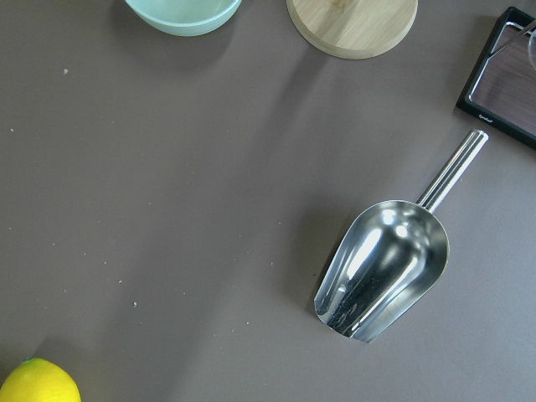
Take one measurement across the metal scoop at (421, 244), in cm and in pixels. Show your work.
Physical size ≈ 8.6 cm
Edges: (379, 202), (444, 267)
Size in pixels = √((444 − 379)² + (267 − 202)²) = 92 px
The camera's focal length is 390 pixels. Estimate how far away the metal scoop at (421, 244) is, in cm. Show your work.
Depth = focal length × physical size ÷ size in pixels = 390 × 8.6 ÷ 92 = 36.5 cm
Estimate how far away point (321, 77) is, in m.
0.430
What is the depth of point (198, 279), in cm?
39.3
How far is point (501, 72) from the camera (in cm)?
43.6
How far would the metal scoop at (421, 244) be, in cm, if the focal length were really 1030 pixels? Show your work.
Depth = focal length × physical size ÷ size in pixels = 1030 × 8.6 ÷ 92 = 96.3 cm
